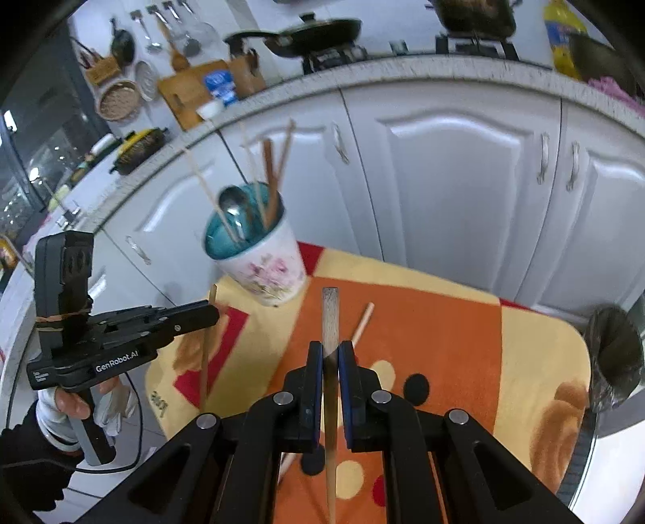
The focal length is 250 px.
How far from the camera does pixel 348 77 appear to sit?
0.346 metres

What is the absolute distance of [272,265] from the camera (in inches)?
11.70

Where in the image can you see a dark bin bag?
[616, 355]

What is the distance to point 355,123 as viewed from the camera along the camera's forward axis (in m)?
0.455

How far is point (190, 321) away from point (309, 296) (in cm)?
19.5

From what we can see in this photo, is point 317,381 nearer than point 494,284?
Yes

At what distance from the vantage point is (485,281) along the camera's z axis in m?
0.613

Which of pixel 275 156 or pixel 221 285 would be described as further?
pixel 275 156

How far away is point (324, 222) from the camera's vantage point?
78.2cm

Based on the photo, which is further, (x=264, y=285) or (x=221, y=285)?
(x=221, y=285)

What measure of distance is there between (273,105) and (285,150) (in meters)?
0.426

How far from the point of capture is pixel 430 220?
1.862 ft

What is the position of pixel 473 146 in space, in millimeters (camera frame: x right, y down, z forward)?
(285, -269, 360)

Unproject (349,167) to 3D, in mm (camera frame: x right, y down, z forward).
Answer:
(60, -291, 563)

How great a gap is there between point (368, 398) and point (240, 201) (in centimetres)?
32.4

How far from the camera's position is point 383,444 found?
0.220ft

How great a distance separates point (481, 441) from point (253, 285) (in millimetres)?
300

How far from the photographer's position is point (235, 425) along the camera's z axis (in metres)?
0.068
